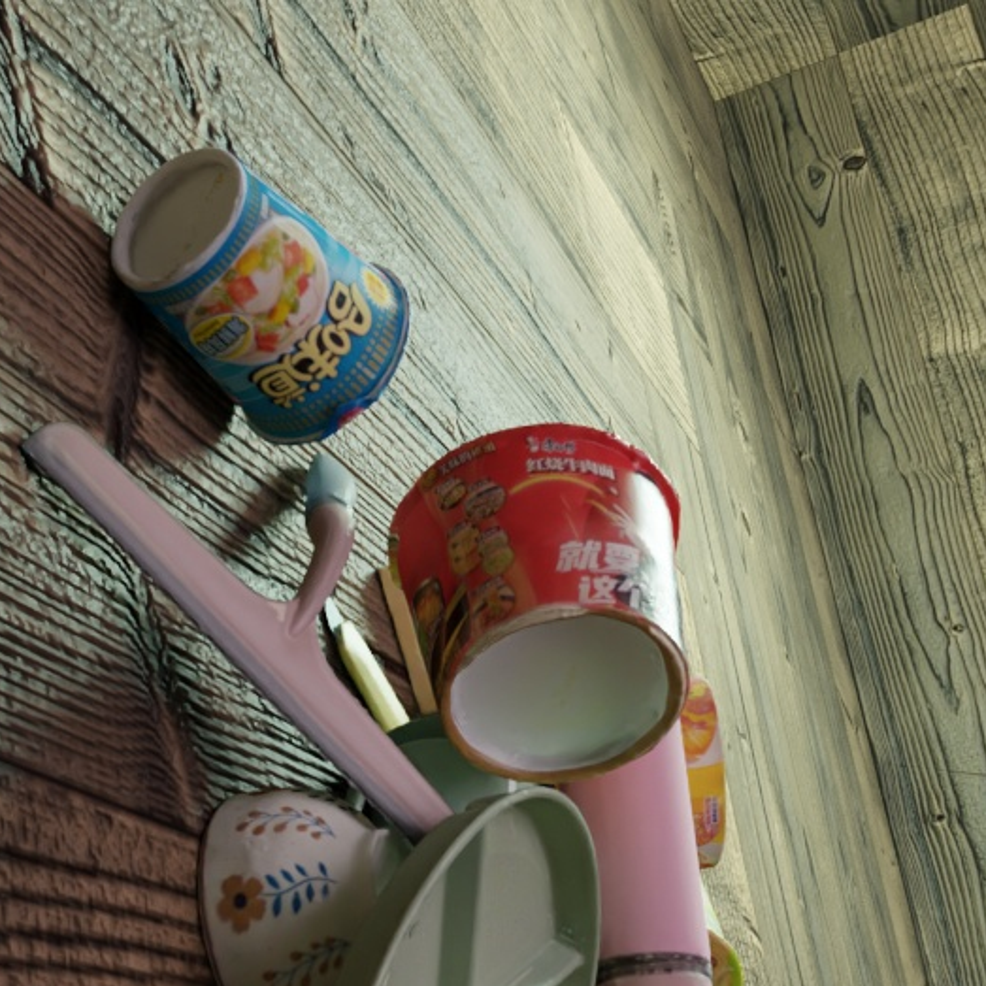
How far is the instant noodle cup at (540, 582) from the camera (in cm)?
76.9
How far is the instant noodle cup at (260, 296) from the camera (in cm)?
75.7
